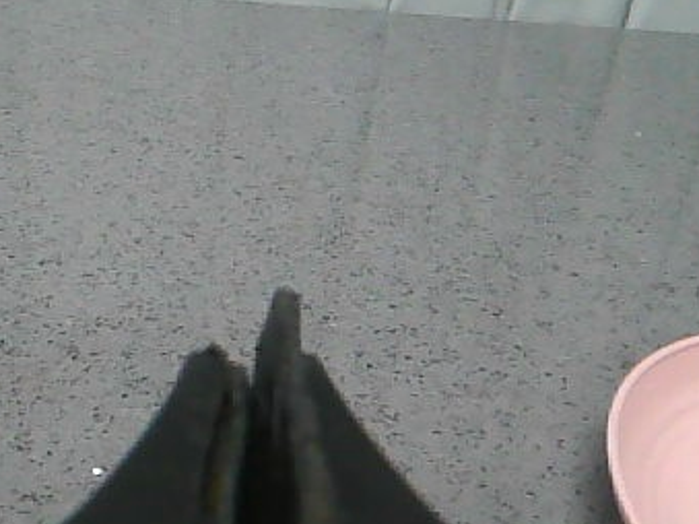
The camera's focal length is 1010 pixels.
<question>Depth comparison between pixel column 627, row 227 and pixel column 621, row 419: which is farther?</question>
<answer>pixel column 627, row 227</answer>
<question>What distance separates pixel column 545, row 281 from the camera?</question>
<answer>466 mm</answer>
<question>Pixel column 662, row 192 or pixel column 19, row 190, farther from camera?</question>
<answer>pixel column 662, row 192</answer>
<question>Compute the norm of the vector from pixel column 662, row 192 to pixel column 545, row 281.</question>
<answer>131 mm</answer>
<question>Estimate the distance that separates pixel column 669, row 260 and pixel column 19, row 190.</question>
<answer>310 mm</answer>
